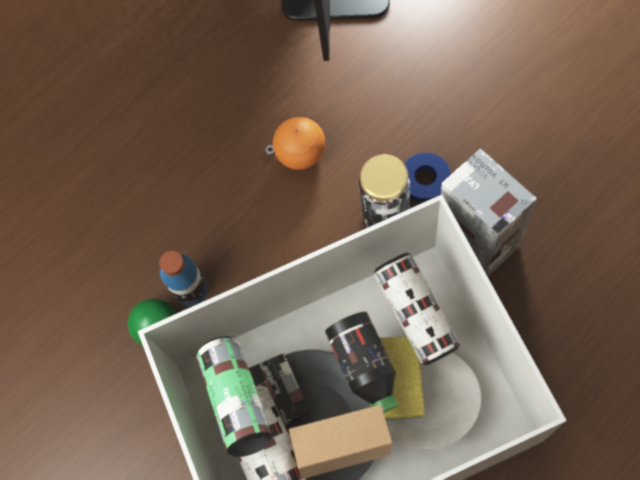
The distance separating the point at (550, 377) and the can located at (416, 308) is roughly 22.6 cm.
The distance separating the bottle located at (363, 360) and the box located at (488, 209) is roughly 23.5 cm.
The distance separating the point at (485, 171) and the point at (283, 304) is roughly 31.6 cm.
The distance separating the point at (335, 169) and the point at (204, 386) is roughly 36.3 cm.
The distance separating the point at (318, 274) and the point at (625, 396) is roughly 42.6 cm.
The image puts the can located at (416, 308) at a depth of 106.1 cm.
Between the point at (335, 169) and the box located at (488, 209), the object deeper in the scene is the point at (335, 169).
